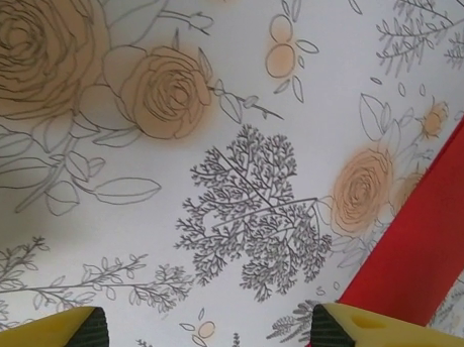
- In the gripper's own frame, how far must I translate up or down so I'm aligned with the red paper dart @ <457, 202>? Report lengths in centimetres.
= down 3.9
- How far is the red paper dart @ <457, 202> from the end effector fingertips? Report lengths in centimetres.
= 19.7
